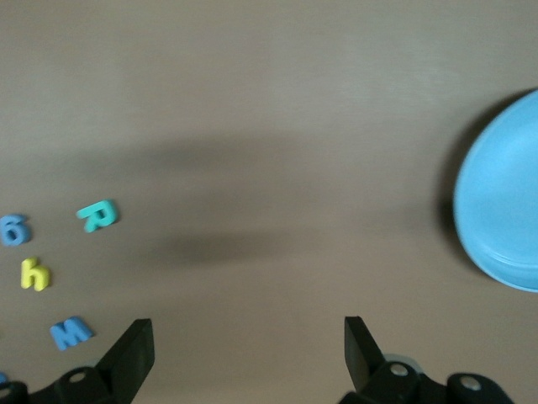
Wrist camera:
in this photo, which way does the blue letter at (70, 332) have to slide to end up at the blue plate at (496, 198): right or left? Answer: Right
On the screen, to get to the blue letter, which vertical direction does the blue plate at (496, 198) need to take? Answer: Down
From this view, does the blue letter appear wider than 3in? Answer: Nope
